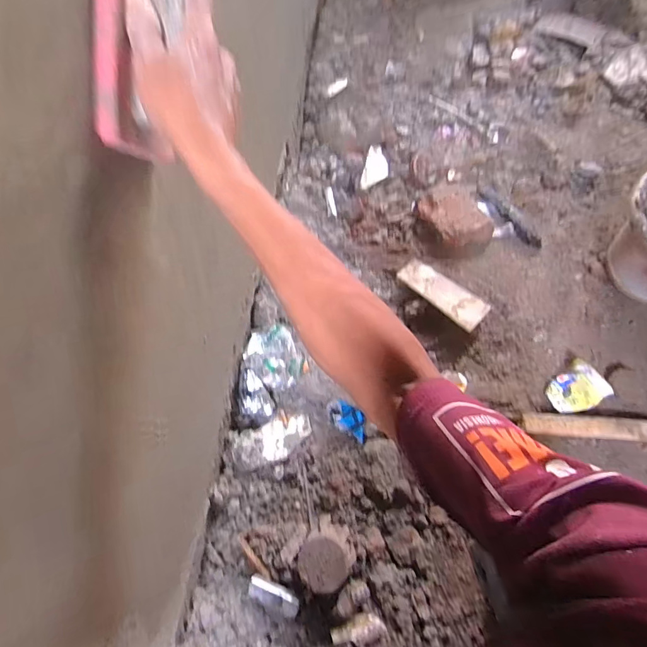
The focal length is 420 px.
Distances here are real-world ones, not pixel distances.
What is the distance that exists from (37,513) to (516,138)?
115.7 centimetres

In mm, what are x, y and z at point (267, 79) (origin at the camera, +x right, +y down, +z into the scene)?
(-100, -438, 755)

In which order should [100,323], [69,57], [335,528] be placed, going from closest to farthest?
[69,57]
[100,323]
[335,528]

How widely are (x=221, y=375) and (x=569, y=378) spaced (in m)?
0.616

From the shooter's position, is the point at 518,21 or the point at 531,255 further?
the point at 518,21

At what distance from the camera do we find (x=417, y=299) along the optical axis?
0.843m

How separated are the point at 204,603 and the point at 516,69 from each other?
143.6cm

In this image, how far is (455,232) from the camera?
0.879 meters

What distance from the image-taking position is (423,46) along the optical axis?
120.7 centimetres

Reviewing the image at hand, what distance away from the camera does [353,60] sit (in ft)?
3.852

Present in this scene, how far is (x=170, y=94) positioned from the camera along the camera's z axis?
0.296m

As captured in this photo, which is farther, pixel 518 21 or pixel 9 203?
pixel 518 21

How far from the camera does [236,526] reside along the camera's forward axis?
73.6 centimetres

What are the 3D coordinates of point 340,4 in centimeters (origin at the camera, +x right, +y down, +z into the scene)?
(5.0, -94.7, 125.0)

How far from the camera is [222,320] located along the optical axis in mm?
632

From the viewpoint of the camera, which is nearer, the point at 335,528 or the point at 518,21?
the point at 335,528

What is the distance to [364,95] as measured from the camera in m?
1.145

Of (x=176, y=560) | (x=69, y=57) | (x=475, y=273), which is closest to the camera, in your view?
(x=69, y=57)

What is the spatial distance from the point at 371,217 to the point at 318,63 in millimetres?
514

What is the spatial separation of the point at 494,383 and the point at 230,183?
65.7 centimetres

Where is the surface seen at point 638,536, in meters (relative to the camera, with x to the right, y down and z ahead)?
(0.139, 0.094, 0.185)

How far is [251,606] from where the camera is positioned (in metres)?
0.694

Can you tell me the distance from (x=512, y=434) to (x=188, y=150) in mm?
292
